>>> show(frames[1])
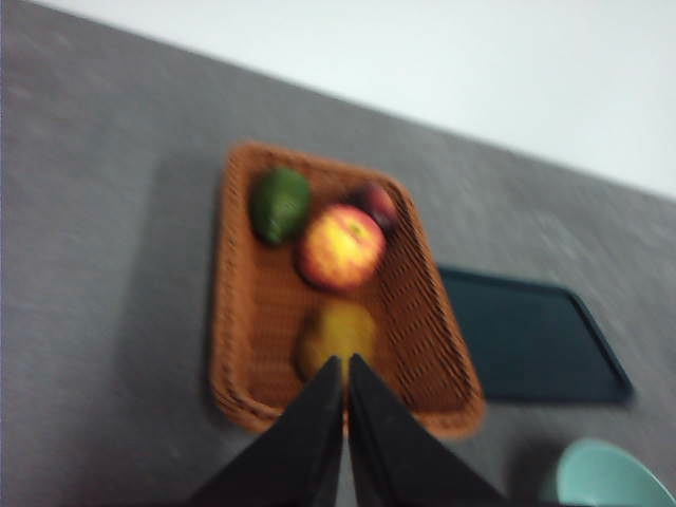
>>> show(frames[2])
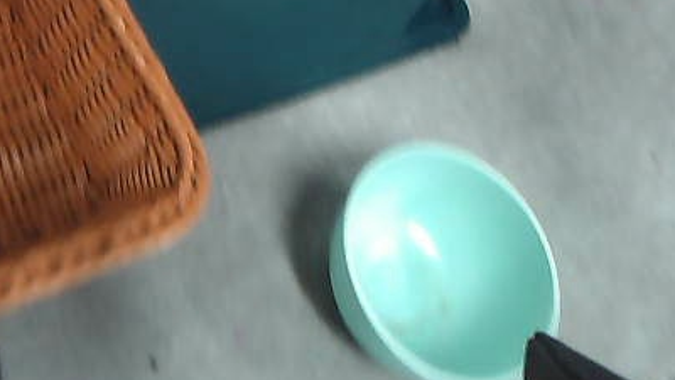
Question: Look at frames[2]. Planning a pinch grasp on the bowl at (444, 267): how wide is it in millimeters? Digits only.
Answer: 125

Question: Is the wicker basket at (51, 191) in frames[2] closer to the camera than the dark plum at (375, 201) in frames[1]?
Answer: Yes.

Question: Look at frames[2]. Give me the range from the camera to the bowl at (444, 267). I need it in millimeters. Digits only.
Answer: 431

